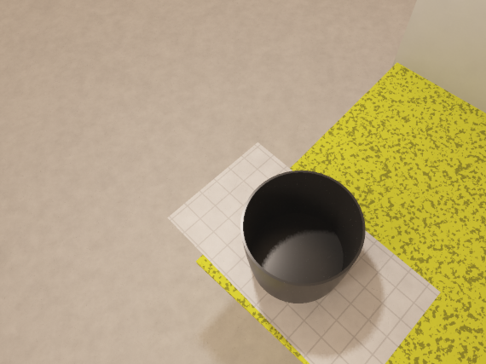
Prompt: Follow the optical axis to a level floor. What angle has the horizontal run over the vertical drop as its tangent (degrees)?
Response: 30 degrees

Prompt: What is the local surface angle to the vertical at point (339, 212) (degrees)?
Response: 1 degree

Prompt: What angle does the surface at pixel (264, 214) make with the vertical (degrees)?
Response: 2 degrees

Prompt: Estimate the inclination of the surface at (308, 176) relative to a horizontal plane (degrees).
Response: 88 degrees

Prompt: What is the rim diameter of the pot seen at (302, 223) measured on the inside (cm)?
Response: 23 centimetres

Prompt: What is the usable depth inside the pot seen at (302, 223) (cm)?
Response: 19 centimetres

